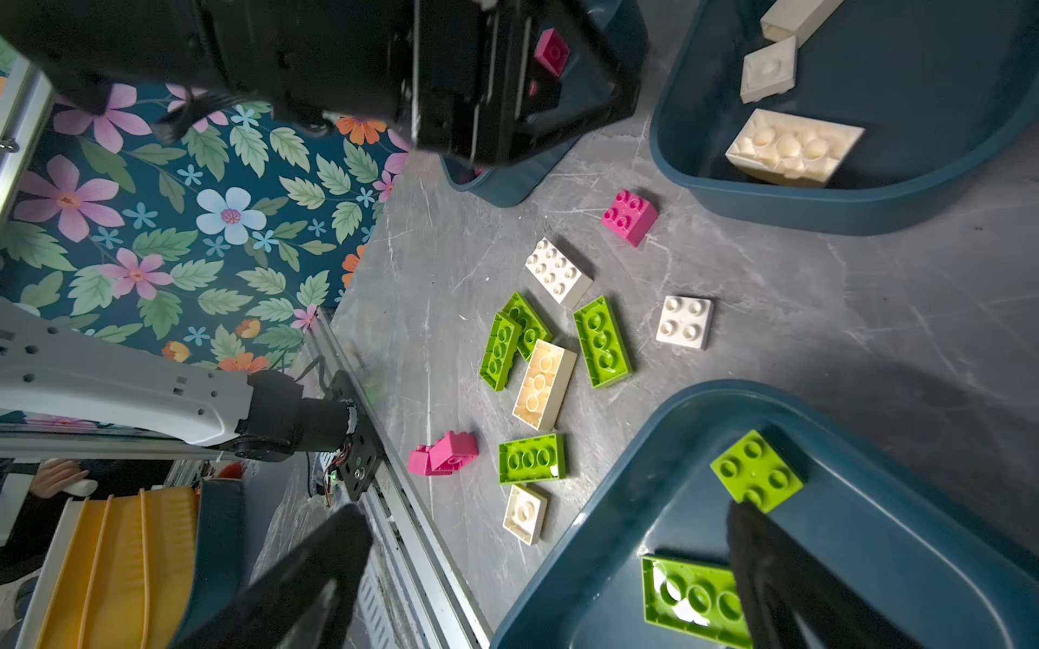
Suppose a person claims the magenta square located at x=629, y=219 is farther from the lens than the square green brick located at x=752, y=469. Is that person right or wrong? right
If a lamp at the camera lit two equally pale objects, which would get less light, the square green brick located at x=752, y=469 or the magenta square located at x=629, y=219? the magenta square
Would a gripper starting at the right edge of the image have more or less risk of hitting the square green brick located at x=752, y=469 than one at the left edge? more
